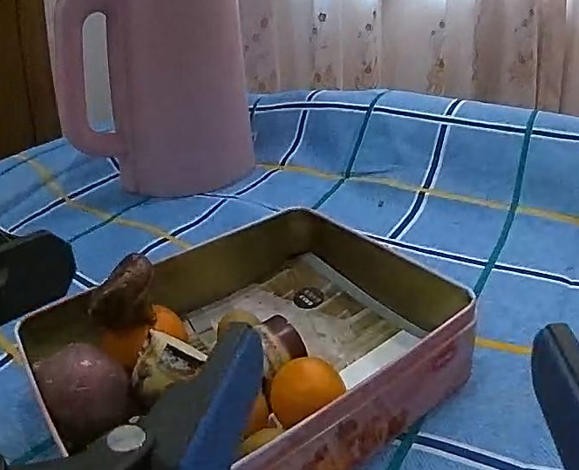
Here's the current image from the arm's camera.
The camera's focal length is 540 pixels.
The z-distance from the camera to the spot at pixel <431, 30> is 123 centimetres.
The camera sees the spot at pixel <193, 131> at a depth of 48 centimetres.
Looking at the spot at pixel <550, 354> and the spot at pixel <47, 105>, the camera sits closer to the spot at pixel <550, 354>.
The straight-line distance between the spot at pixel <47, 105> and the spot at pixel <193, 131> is 77 centimetres.
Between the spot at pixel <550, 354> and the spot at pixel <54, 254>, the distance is 13 centimetres.
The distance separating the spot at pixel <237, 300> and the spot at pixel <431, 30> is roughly 112 centimetres.
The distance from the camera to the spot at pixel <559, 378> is 9 centimetres.
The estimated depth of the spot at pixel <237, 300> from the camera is 34 centimetres.
